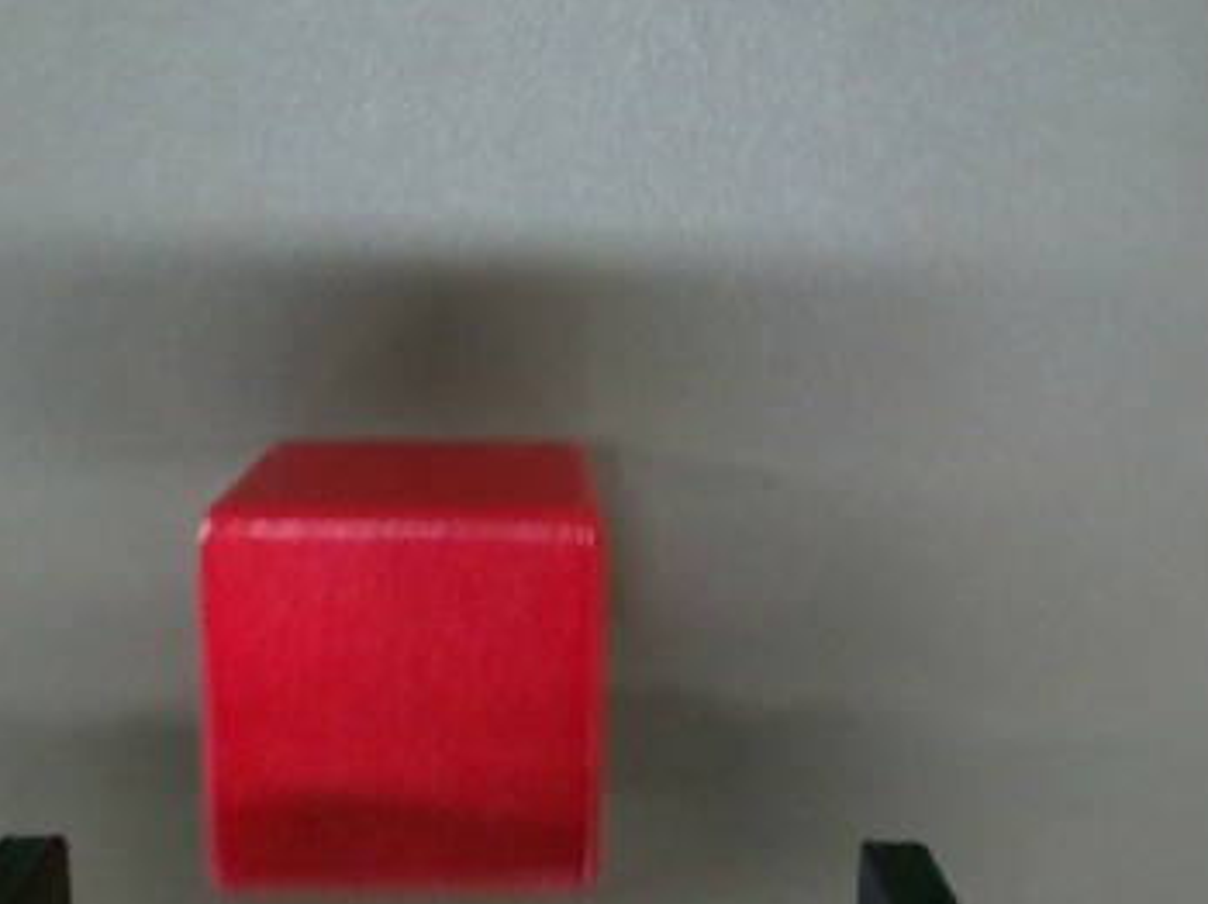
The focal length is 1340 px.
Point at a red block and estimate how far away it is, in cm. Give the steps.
Location: (398, 595)
Opposite edges: (205, 665), (602, 665)
Apparent span = 602 − 205 = 397 px
True span ≈ 4.9 cm
Depth = focal length × true span / apparent span = 1340 × 4.9 / 397 = 16.5 cm
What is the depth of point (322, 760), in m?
0.166
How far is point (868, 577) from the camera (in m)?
0.218
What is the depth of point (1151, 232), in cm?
21.3
